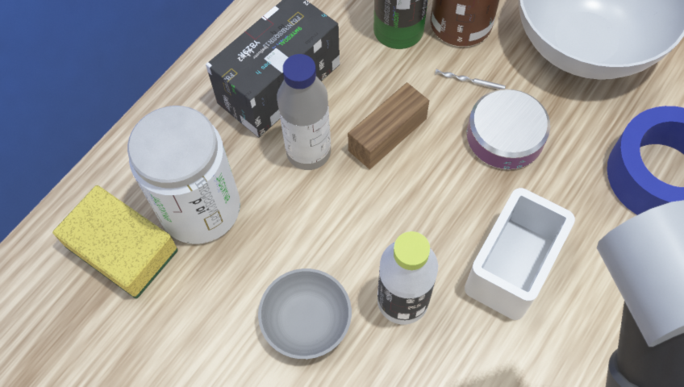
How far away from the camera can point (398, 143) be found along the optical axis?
837mm

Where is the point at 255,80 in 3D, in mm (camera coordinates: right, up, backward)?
(-89, 117, -787)

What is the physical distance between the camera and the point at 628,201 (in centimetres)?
79.3

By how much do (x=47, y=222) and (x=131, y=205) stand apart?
0.088 m

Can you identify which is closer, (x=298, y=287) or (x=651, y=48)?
(x=298, y=287)

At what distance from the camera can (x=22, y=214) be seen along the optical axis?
3.586 ft

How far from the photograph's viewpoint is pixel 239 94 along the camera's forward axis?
789 millimetres

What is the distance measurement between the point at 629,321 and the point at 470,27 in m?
0.487

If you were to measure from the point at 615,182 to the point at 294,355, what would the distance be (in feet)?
1.239

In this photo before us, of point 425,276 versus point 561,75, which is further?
point 561,75

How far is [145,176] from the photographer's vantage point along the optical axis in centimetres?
67.0

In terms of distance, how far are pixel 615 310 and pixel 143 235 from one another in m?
0.471

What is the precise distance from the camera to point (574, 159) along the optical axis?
2.716 feet

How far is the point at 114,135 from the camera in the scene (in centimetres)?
85.1

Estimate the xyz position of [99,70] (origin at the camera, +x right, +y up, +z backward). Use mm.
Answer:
(-338, 171, -1066)

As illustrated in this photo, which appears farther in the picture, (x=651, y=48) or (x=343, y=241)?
(x=651, y=48)

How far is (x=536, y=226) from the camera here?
77.5 cm
